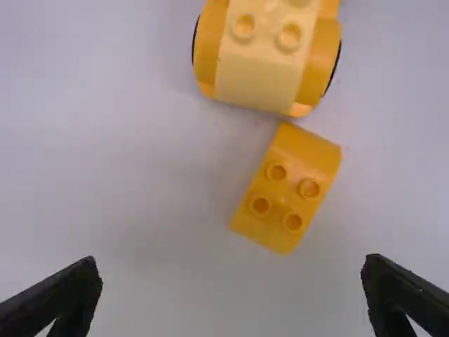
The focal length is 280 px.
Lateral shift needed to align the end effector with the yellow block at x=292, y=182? 27 mm to the right.
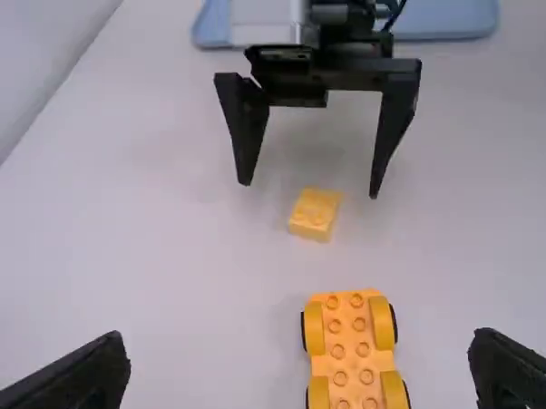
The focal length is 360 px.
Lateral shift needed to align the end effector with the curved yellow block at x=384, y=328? 52 mm to the right.
